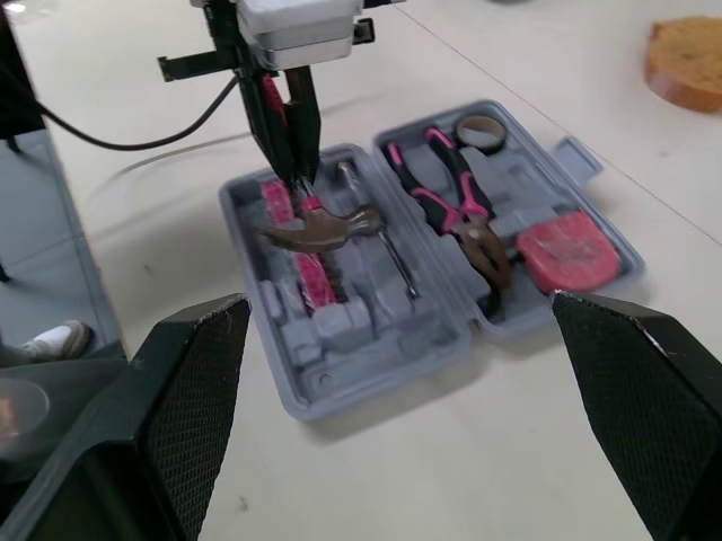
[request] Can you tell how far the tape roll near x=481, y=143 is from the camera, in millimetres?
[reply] It's 364 millimetres away.
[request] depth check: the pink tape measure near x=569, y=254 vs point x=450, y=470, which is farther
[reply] It would be the pink tape measure near x=569, y=254.
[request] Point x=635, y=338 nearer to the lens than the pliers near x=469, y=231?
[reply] yes
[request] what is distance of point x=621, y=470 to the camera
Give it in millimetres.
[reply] 77 millimetres.
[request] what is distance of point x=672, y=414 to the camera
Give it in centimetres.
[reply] It's about 6.4 centimetres away.
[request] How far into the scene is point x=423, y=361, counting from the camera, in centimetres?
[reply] The depth is 26.1 centimetres.
